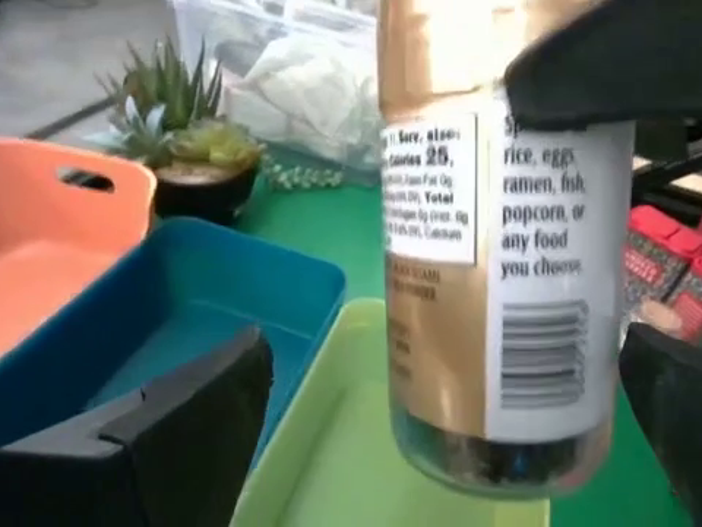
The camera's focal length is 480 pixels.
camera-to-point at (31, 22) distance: 315 cm.
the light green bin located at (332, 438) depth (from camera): 28 cm.
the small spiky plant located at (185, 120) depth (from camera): 39 cm.
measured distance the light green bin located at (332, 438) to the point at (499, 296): 22 cm.
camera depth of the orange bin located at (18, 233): 36 cm.
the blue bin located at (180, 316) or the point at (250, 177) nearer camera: The blue bin located at (180, 316).
